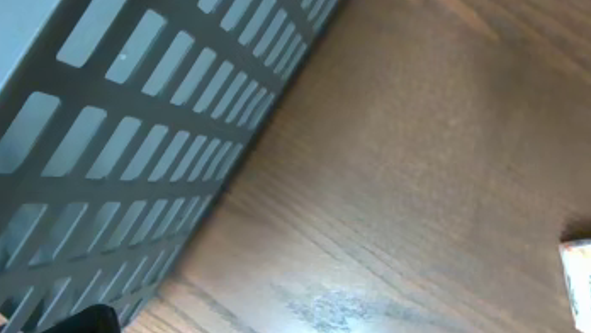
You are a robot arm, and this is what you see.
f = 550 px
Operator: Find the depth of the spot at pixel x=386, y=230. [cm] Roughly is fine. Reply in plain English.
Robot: From where the picture was taken, the spot at pixel x=386, y=230 is about 37cm away.
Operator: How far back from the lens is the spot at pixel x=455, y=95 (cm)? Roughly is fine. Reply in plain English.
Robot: The distance from the camera to the spot at pixel x=455, y=95 is 36cm.
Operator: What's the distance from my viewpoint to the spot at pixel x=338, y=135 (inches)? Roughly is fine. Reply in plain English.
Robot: The spot at pixel x=338, y=135 appears at a camera distance of 15in.
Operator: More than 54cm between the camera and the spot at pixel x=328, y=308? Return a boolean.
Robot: False
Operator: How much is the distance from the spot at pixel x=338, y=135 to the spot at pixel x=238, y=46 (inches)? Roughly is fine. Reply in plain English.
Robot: From the spot at pixel x=338, y=135 to the spot at pixel x=238, y=46 it is 5in.
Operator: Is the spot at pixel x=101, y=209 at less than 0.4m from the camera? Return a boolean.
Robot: True
